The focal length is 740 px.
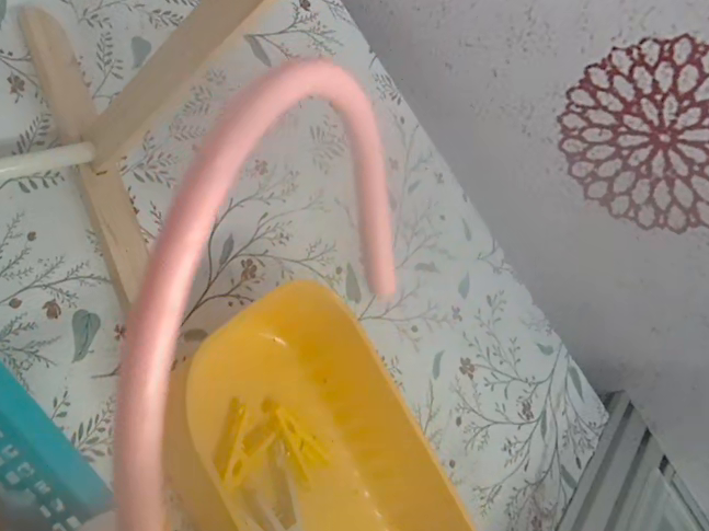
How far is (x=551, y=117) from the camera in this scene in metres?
0.767

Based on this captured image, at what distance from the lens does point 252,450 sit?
1.645 feet

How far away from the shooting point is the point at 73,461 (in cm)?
30.7

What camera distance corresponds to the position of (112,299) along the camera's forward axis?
1.486ft

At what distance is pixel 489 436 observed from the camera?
0.683 metres

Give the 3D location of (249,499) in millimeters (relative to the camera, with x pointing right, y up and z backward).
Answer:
(-72, -141, -488)

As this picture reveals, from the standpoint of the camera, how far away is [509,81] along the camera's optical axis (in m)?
0.769

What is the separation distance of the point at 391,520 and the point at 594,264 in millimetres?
369

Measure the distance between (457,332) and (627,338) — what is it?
8.58 inches

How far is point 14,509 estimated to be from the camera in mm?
317

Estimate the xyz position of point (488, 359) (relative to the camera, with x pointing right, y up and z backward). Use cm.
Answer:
(11.0, -7.6, -71.8)

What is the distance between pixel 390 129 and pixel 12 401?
50.9 cm

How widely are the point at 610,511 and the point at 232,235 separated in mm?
437

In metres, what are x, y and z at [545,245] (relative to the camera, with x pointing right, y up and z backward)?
(0.185, 0.023, -0.828)

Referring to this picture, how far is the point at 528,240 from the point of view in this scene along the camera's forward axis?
2.731 feet

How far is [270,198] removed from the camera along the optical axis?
0.590 m

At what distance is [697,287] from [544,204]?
14.6cm

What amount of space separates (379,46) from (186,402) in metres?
0.497
